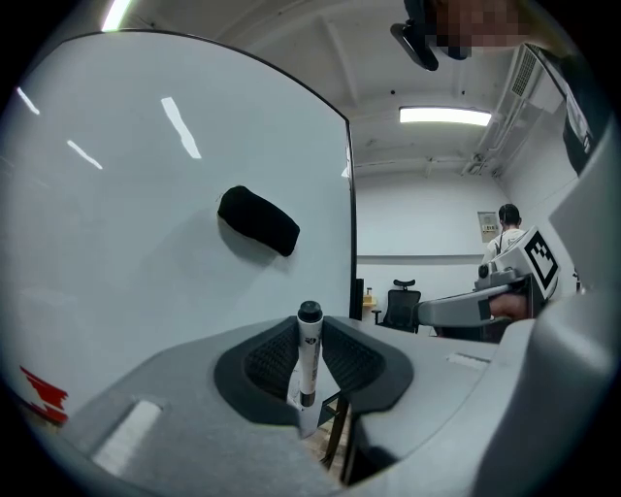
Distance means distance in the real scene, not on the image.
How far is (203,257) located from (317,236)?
0.201 m

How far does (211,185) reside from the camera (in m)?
0.173

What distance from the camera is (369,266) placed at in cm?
246.2

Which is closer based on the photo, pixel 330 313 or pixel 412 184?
pixel 330 313

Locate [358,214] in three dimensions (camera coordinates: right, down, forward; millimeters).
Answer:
(935, -637, 2692)

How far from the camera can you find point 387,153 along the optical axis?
7.397ft

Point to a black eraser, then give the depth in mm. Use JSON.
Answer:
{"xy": [258, 220], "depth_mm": 179}

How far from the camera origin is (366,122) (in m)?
1.753

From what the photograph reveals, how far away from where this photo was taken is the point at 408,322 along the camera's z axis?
164.3 cm

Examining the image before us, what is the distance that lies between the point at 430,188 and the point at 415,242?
3.563ft

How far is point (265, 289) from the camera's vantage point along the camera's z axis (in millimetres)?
212

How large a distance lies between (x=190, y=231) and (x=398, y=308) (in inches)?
96.60

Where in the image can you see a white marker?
(309,360)

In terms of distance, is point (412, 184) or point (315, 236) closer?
point (315, 236)

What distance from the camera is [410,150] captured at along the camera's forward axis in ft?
6.762

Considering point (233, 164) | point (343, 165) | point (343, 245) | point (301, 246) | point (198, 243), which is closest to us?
point (198, 243)

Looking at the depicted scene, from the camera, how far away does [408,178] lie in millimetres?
2355

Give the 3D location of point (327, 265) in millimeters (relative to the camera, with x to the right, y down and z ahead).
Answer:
(37, 38, 300)

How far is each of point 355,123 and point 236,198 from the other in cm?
260.8
